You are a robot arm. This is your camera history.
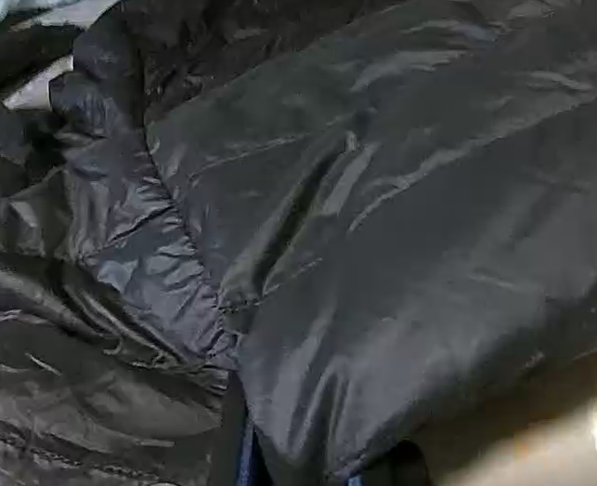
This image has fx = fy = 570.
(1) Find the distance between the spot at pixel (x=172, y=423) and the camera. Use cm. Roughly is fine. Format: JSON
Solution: {"result_cm": 13}
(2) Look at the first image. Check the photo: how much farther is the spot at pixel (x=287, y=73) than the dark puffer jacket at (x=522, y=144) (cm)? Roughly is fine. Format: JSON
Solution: {"result_cm": 6}
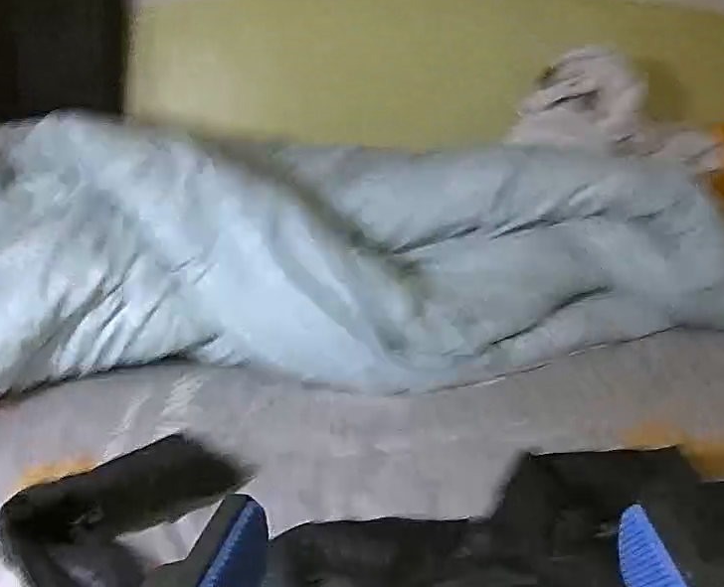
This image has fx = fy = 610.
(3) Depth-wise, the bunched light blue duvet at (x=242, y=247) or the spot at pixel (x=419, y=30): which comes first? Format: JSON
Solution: {"result": "bunched light blue duvet at (x=242, y=247)"}
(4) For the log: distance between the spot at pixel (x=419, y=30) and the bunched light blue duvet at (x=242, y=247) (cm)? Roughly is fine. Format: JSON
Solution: {"result_cm": 59}
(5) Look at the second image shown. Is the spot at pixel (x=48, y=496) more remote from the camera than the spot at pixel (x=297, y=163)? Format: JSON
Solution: {"result": false}
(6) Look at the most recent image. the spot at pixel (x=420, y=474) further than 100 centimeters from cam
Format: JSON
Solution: {"result": false}
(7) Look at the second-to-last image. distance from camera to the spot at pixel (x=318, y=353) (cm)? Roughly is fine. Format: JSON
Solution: {"result_cm": 10}
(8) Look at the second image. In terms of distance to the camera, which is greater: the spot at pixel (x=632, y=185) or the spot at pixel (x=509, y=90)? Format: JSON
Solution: {"result": "spot at pixel (x=509, y=90)"}
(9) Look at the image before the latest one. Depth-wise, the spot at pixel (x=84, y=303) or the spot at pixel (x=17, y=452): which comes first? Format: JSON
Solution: {"result": "spot at pixel (x=17, y=452)"}
